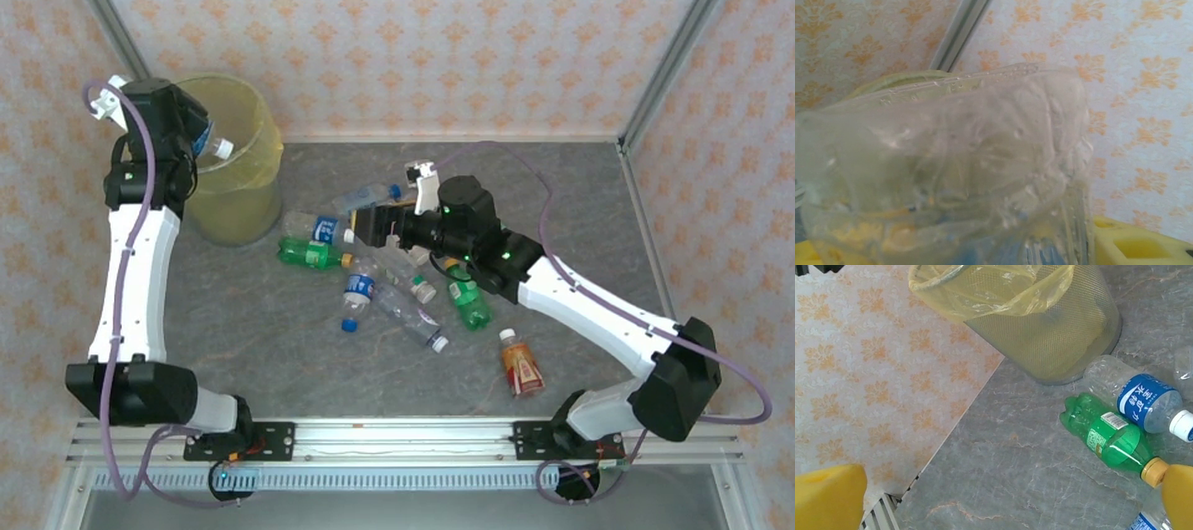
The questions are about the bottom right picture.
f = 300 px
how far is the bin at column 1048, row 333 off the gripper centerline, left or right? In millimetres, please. right: 49 millimetres
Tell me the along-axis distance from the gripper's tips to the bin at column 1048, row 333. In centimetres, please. 34.0 centimetres
